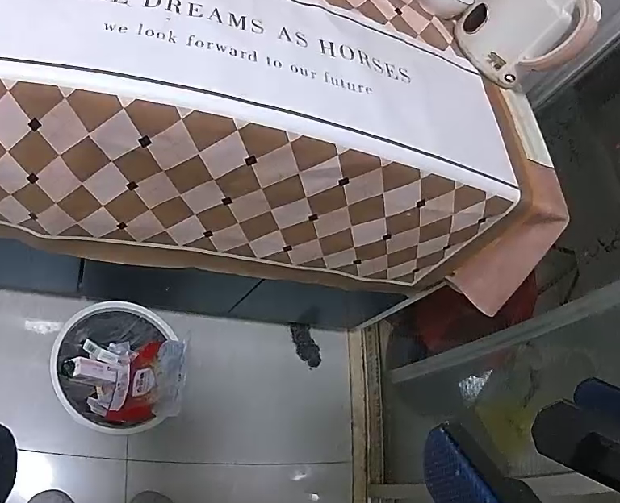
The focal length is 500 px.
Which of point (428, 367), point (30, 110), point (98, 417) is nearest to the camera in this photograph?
point (30, 110)

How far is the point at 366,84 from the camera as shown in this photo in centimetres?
59.4

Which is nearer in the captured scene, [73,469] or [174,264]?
[174,264]

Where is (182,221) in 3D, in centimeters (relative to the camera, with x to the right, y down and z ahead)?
(-16.3, -4.0, 62.3)

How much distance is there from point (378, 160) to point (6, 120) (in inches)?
16.02

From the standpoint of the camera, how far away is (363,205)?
0.63 meters

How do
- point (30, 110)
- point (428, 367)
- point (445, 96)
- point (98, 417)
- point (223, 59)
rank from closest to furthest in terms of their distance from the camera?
point (30, 110)
point (223, 59)
point (445, 96)
point (98, 417)
point (428, 367)

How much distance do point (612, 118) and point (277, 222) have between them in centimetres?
70.0

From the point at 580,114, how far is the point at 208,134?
0.76 m

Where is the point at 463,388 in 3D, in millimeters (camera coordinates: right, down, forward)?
(354, 297, 1048)

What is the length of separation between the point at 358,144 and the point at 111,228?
0.33 metres

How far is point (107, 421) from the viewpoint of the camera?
83.9 cm

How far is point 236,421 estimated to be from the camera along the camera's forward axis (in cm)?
111.9

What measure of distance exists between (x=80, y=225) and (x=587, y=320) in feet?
2.75

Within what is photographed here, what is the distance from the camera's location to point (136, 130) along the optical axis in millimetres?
471

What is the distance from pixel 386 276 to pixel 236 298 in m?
0.36

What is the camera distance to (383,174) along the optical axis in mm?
583

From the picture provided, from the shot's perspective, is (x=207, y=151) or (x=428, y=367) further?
(x=428, y=367)

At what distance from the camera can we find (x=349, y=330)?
132.8cm

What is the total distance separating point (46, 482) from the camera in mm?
858

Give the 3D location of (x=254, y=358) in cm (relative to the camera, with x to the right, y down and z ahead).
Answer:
(-13.4, 26.5, 120.5)

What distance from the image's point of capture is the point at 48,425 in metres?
0.91
